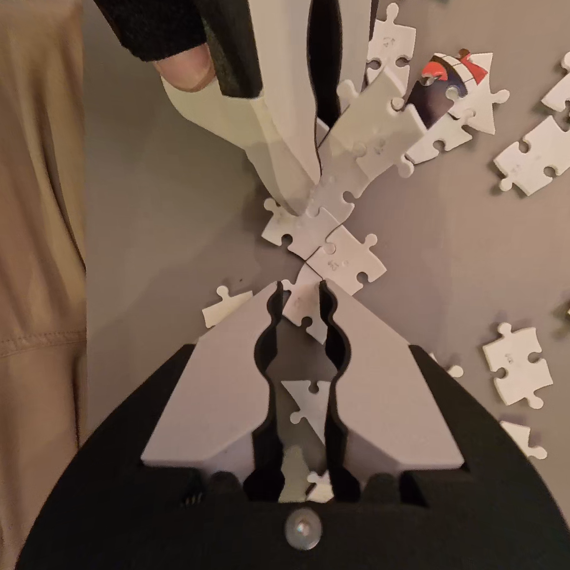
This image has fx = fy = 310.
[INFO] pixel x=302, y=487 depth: 6 inches
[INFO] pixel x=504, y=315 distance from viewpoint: 6 inches
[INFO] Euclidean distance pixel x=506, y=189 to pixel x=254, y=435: 6 inches
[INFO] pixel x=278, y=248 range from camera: 6 inches
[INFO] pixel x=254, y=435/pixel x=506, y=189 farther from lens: pixel x=506, y=189
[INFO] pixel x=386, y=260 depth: 6 inches
